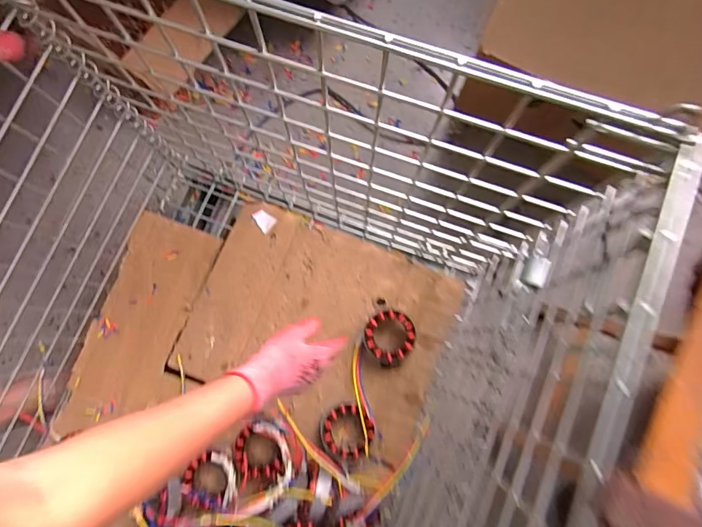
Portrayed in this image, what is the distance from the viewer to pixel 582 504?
9.49 inches

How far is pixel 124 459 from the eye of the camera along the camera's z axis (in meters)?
0.302

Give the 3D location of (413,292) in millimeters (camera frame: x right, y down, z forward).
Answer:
(111, 51, 741)

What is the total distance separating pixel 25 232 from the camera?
1.717 feet

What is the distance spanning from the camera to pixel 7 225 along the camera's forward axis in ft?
1.627

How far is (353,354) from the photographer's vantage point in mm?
717

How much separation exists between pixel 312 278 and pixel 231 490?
359 mm

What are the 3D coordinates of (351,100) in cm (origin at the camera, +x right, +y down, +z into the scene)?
(0.1, -35.7, 92.2)

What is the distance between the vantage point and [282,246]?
76.4 cm

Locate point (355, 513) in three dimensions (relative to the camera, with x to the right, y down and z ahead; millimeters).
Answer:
(6, 364, 613)

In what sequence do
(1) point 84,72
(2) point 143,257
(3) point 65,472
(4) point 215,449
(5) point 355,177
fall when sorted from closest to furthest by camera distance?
(3) point 65,472, (1) point 84,72, (4) point 215,449, (2) point 143,257, (5) point 355,177

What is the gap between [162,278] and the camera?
0.748m

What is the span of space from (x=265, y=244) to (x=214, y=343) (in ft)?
0.635

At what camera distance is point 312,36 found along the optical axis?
3.178 ft

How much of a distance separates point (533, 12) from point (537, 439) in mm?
530

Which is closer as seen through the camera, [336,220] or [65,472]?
[65,472]

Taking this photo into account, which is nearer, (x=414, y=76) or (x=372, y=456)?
(x=372, y=456)

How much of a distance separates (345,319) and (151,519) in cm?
40.0

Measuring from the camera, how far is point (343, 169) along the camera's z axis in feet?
2.853

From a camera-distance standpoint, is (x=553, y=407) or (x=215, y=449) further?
(x=215, y=449)

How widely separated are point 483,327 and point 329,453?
1.037 ft

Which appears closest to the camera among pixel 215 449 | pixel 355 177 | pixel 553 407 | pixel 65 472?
pixel 65 472

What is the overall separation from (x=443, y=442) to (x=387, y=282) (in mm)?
280
